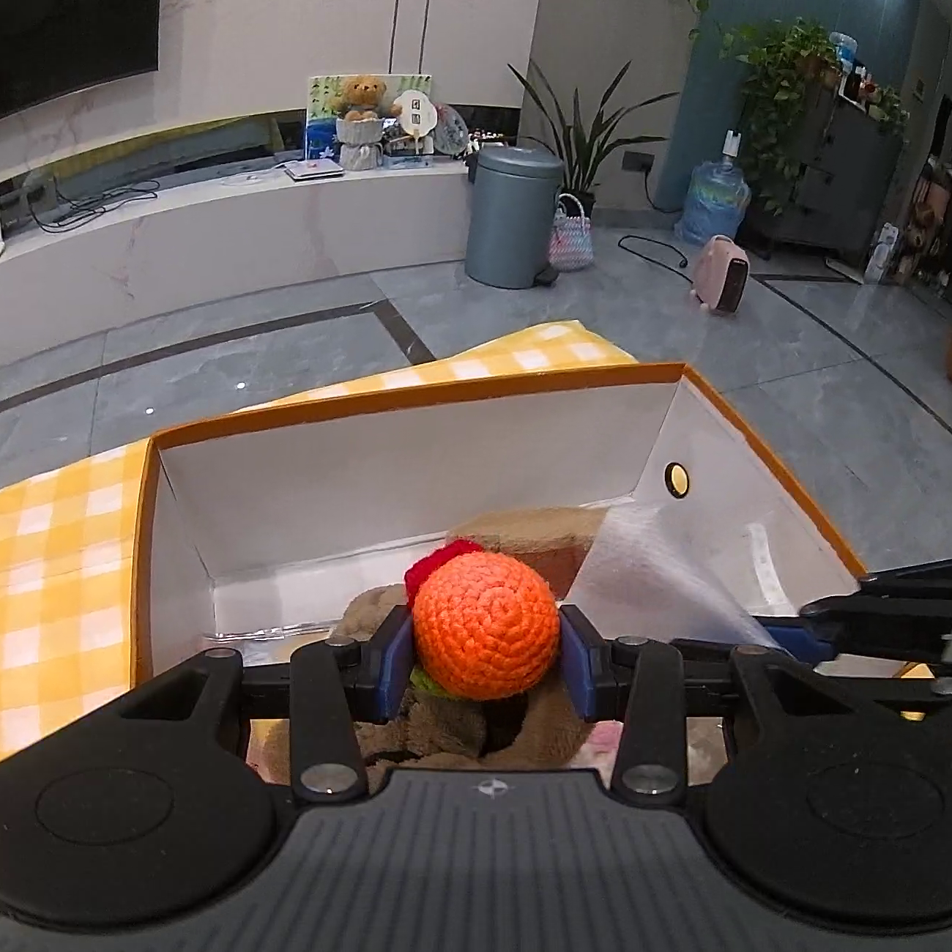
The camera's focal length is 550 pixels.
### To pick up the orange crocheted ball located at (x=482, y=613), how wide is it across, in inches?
Looks like 1.3 inches.

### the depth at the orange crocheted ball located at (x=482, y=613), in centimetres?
Close to 12.1 centimetres.

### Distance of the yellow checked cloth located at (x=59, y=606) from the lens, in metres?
I'd estimate 0.249 metres.

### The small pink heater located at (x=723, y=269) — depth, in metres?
Its depth is about 1.492 metres.

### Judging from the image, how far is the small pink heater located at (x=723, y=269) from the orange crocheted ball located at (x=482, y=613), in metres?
1.705 metres or so.

